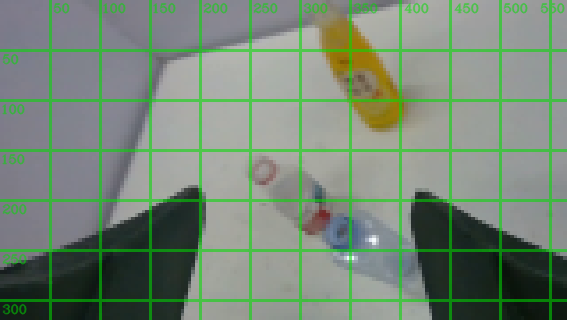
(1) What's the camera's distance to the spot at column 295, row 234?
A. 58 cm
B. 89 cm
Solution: A.
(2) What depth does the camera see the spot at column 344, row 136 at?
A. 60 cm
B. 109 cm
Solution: A.
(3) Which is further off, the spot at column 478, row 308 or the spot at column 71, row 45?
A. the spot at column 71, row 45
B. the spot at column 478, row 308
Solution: A.
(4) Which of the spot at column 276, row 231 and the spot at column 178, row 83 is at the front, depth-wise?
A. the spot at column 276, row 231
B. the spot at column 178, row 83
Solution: A.
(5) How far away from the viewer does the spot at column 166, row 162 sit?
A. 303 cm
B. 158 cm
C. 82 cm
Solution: C.
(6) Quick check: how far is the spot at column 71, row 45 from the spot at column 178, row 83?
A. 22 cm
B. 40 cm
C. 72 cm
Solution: A.
